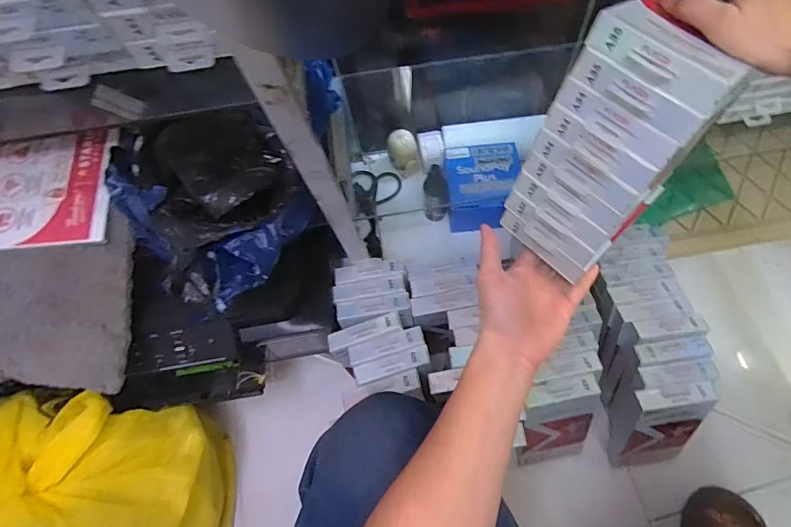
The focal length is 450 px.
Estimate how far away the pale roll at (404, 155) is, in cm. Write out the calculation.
Edge pixels: (396, 129), (411, 175)
Physical span ≈ 8.9 cm
Span in pixels = √((411 - 396)² + (175 - 129)²) = 48 px
Depth = focal length · physical span / span in pixels = 450 · 8.9 / 48 = 83.4 cm
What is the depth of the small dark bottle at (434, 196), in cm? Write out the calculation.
Edge pixels: (435, 164), (437, 221)
Physical span ≈ 9.8 cm
Span in pixels = √((437 - 435)² + (221 - 164)²) = 57 px
Depth = focal length · physical span / span in pixels = 450 · 9.8 / 57 = 77.4 cm
